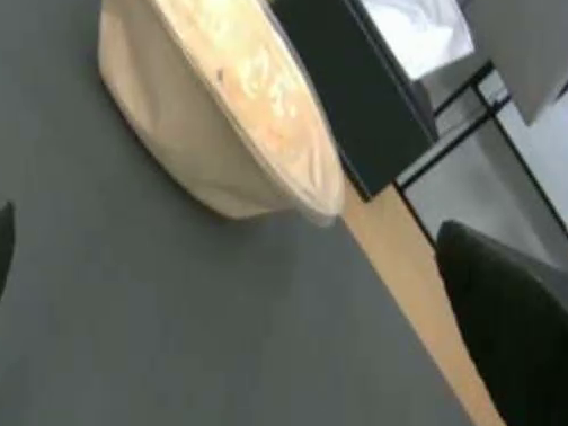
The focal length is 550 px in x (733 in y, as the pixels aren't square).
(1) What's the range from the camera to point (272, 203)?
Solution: 33 centimetres.
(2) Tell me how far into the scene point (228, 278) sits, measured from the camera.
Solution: 35 centimetres.
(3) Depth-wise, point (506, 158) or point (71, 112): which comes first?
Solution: Point (71, 112).
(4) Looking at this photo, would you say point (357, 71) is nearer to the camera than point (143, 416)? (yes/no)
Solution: No.
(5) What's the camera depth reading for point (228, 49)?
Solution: 39 centimetres.
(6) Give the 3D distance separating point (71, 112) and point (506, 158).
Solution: 283 centimetres.
